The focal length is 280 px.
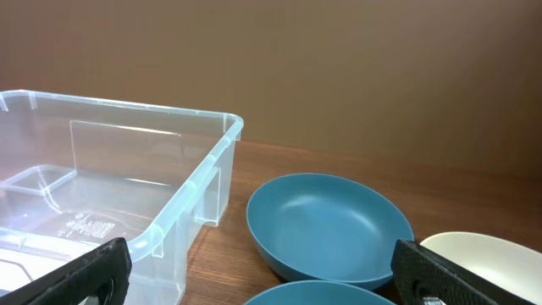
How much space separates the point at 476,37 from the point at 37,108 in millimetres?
759

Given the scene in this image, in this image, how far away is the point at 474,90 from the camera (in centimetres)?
52.3

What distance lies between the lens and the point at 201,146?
0.418 m

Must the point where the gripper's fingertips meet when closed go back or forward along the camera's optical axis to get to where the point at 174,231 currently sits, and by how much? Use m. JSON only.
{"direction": "forward", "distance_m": 0.138}

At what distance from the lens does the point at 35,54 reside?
653 mm

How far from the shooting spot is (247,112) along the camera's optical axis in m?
0.621

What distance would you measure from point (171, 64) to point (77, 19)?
22.8cm

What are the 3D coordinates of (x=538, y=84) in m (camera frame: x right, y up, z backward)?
(0.496, 0.123, -0.502)

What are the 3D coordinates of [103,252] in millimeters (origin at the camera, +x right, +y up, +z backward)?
(-48, -29, -79)

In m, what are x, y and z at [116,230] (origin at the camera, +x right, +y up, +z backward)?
(-0.197, -0.103, -0.354)

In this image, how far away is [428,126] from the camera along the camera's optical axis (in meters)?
0.565

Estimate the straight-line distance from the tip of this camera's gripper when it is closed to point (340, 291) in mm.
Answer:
193

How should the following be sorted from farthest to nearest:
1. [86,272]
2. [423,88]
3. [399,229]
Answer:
1. [423,88]
2. [399,229]
3. [86,272]

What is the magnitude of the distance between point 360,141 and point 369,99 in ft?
0.313

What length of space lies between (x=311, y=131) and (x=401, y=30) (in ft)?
0.848

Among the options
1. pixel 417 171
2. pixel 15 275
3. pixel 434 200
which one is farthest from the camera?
pixel 417 171

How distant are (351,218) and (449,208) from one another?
0.188m

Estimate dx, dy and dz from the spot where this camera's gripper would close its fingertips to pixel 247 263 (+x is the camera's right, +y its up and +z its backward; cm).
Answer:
(-2.5, -9.9, -23.4)

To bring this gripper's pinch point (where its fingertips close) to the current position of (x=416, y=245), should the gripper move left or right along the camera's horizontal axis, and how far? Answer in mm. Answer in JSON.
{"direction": "right", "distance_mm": 46}

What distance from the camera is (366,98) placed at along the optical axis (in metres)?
0.564

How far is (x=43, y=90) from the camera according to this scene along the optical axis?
27.31 inches

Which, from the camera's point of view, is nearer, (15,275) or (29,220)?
(15,275)

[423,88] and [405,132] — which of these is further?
[405,132]

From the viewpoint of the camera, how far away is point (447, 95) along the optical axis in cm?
53.4

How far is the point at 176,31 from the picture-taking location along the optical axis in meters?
0.572

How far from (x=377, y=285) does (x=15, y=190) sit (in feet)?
1.714
